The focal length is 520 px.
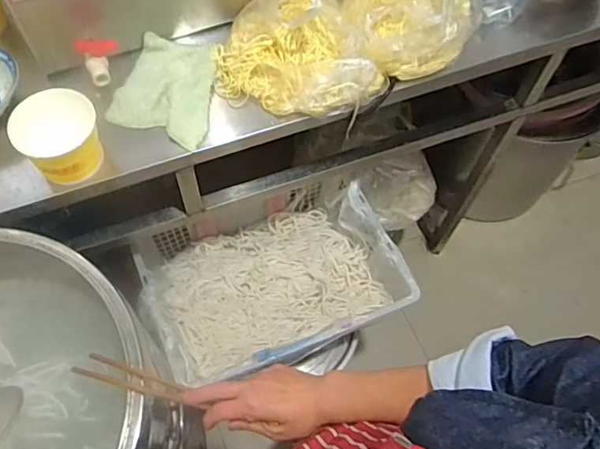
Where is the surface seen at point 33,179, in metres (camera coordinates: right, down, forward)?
(-0.410, -0.070, 0.776)

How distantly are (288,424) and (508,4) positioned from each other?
0.818 metres

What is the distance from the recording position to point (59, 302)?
31.56 inches

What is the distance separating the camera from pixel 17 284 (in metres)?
0.800

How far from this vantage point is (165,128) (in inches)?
31.94

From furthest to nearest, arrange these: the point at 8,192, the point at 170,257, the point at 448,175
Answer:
the point at 448,175
the point at 170,257
the point at 8,192

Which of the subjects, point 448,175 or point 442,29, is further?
point 448,175

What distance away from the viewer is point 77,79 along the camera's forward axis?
891 millimetres

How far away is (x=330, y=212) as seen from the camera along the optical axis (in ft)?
3.833

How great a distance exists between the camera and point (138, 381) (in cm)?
61.5

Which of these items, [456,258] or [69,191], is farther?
[456,258]

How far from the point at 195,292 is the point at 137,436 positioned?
46.4 centimetres

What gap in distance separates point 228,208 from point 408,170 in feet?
1.298

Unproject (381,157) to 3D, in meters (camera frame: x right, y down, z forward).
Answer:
(0.162, -0.134, 1.102)

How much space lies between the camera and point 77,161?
726mm

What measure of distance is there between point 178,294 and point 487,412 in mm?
846

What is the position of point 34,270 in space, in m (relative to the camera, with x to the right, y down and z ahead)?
(-0.434, 0.075, 0.813)

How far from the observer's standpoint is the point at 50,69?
85.1cm

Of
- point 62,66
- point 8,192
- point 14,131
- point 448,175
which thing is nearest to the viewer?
point 14,131

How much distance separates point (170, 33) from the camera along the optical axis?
0.906 metres

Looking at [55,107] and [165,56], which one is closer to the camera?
[55,107]

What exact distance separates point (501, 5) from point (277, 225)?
1.926ft

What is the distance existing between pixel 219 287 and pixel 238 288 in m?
0.039
